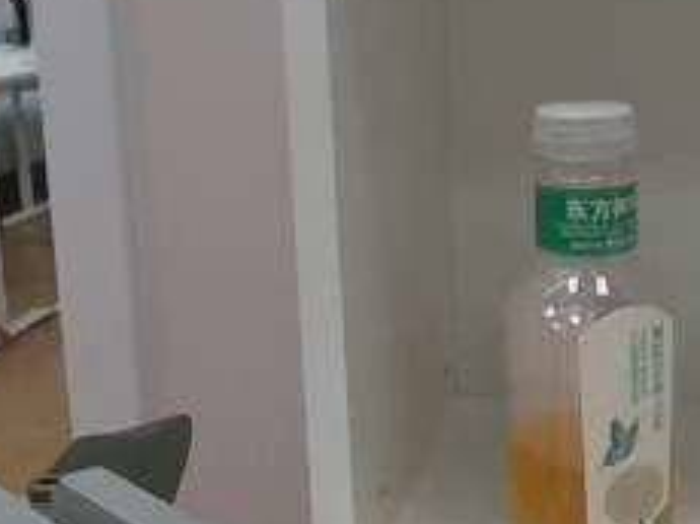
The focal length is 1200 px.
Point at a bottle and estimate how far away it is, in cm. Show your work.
Pixel: (588, 345)
Opposite edges: (506, 321), (671, 321)
Size in pixels = 671 - 506 = 165 px
Real size: about 6.5 cm
Distance = focal length * real size / size in pixels = 1200 * 6.5 / 165 = 47.3 cm
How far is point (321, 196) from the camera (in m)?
0.467
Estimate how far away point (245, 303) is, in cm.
76.1
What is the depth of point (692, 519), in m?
0.554
